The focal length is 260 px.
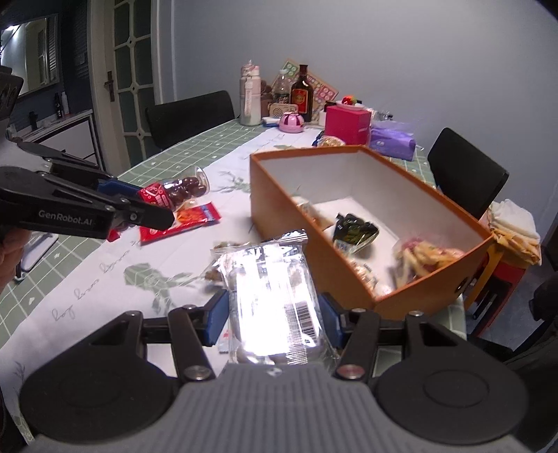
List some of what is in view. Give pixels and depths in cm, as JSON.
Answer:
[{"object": "black packet", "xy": [356, 230], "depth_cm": 38.5}]

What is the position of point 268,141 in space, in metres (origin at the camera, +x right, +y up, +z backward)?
(-0.019, 0.302, -0.802)

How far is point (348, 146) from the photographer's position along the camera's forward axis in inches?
17.41

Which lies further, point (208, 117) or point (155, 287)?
point (208, 117)

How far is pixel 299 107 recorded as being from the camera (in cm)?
101.6

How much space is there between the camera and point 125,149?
1.814m

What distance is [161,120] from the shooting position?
31.96 inches

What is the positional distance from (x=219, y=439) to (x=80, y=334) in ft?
1.074

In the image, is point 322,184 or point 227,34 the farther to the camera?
point 227,34

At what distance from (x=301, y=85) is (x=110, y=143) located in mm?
1648

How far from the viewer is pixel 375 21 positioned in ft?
2.336

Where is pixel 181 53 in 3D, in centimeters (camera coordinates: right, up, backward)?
(-49.2, 97.0, -108.0)

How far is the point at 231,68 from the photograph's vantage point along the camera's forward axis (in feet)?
3.479

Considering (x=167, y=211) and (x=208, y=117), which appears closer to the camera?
(x=167, y=211)

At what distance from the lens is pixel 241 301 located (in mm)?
136

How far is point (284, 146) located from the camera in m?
0.757

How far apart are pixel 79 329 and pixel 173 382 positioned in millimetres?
313

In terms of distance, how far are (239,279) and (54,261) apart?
16.51 inches
